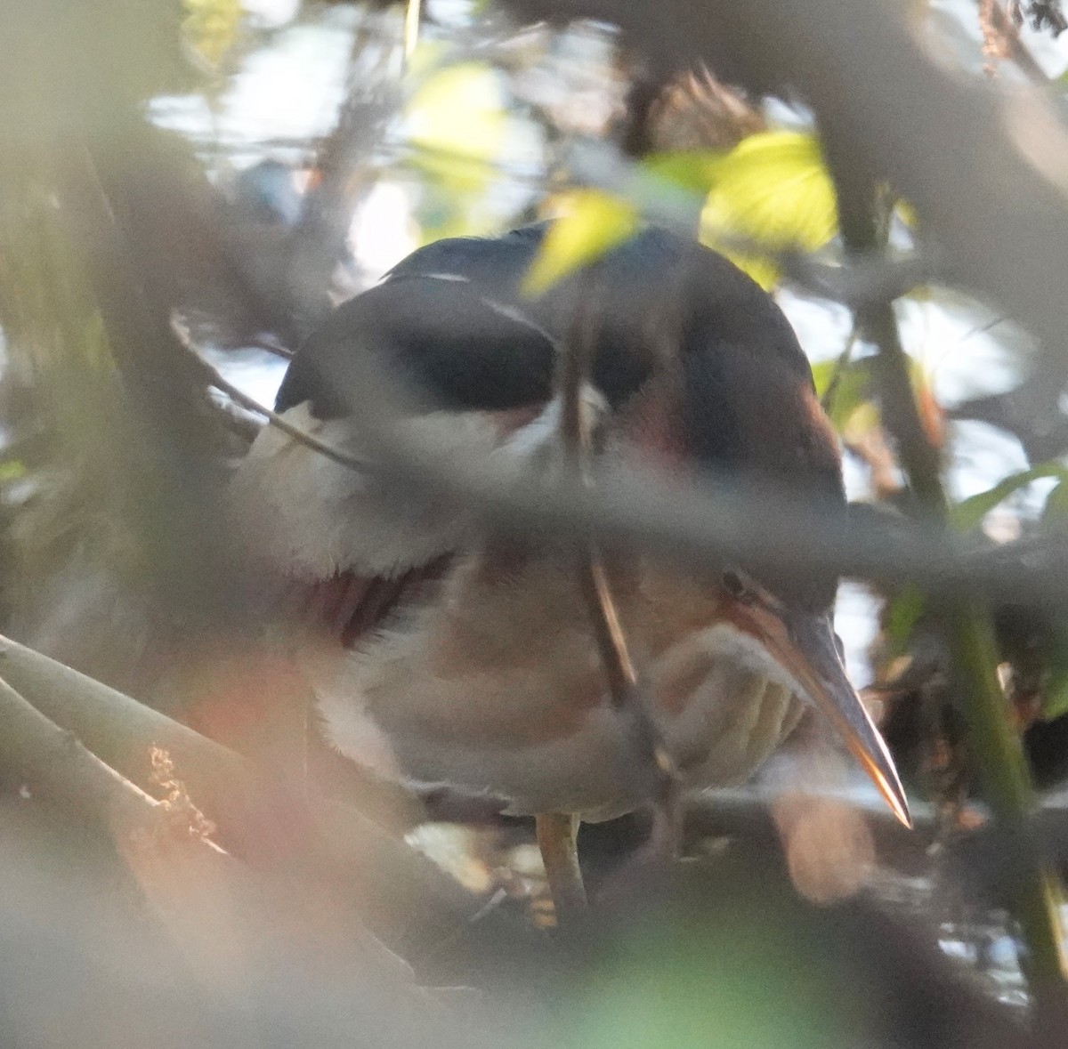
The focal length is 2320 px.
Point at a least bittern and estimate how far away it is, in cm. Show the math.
Position in the image: (513, 605)
Endpoints: (416, 252), (683, 786)
Size in the image = √((683 - 416)² + (786 - 252)²) = 597 px
Real size ≈ 11.3 cm
Depth = focal length × real size / size in the image = 2320 × 11.3 / 597 = 43.9 cm
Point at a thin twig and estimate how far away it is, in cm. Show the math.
Position in the image: (602, 590)
Endpoints: (594, 278), (662, 855)
Size in the image = √((662 - 594)² + (855 - 278)²) = 581 px
Real size ≈ 7.7 cm
Depth = focal length × real size / size in the image = 2320 × 7.7 / 581 = 30.7 cm
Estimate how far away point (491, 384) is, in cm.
43.9
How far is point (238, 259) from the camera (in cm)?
30.2
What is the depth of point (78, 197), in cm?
28.6
